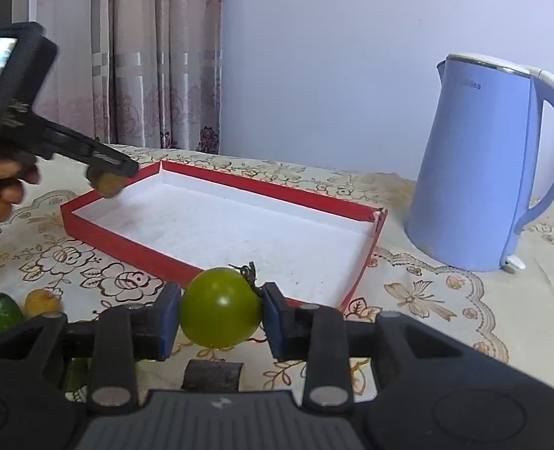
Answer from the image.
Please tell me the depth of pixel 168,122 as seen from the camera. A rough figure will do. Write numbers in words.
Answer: One hundred thirteen centimetres
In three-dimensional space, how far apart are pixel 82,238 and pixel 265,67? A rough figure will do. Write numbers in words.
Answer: One hundred four centimetres
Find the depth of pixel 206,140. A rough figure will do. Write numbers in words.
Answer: One hundred thirty-five centimetres
